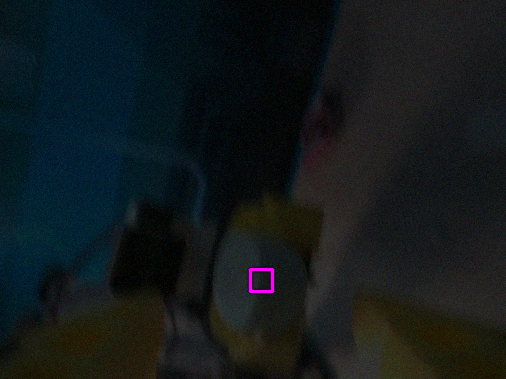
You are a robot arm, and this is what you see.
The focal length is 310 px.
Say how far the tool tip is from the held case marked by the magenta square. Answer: approx. 2.1 cm
